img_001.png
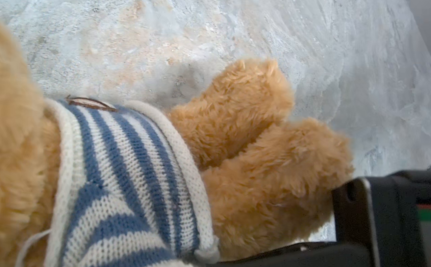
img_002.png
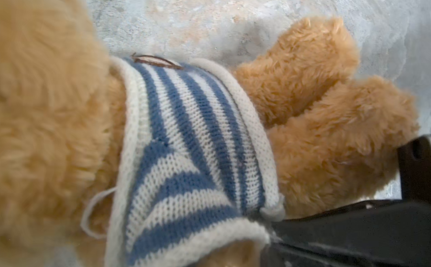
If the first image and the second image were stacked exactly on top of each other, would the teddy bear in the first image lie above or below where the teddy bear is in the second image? Below
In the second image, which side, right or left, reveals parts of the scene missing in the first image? Left
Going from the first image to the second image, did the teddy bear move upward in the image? Yes
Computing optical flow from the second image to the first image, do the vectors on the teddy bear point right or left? Left
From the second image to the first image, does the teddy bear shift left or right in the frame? Left
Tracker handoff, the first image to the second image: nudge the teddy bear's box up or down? Up
